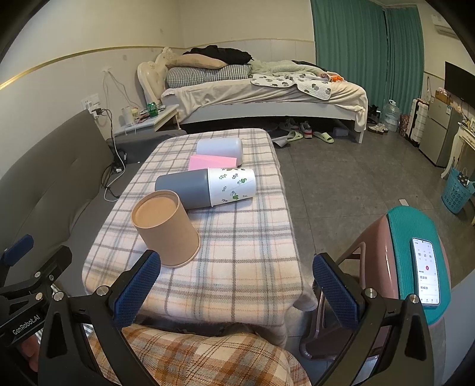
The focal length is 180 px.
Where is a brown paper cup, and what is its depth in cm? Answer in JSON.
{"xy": [160, 219], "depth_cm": 22.0}
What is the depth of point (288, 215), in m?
0.310
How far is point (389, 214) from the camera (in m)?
0.322
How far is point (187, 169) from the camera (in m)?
0.459
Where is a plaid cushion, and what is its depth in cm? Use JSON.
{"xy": [180, 77], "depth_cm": 146.1}
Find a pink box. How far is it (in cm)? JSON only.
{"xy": [198, 161], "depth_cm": 36.1}
